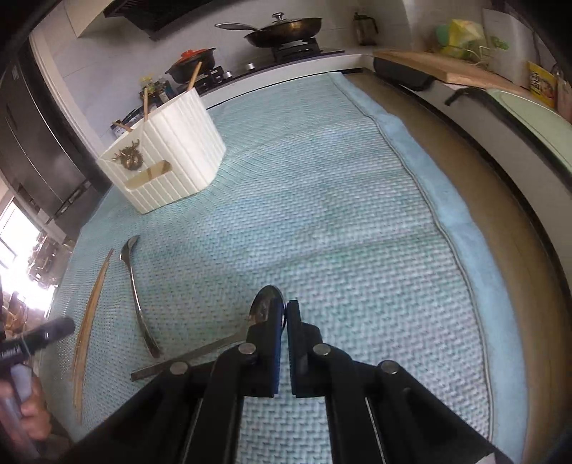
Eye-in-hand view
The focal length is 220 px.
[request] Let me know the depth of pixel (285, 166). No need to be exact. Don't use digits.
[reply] Twenty-five centimetres
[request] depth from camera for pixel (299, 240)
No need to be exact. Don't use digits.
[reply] Eighteen centimetres
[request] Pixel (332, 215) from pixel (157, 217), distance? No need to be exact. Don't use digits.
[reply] Twenty-five centimetres
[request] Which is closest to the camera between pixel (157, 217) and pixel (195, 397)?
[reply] Pixel (195, 397)
